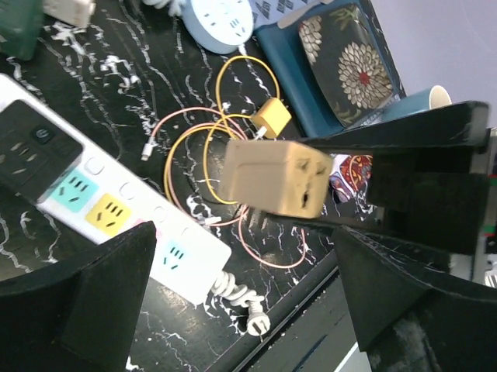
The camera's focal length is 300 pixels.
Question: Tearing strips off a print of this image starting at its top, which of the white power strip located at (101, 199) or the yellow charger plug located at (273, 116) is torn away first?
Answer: the yellow charger plug

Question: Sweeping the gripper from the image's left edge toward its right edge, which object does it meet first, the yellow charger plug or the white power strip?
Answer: the white power strip

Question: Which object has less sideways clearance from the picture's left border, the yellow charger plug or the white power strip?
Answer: the white power strip

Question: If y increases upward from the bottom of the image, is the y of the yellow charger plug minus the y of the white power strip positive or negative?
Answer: positive

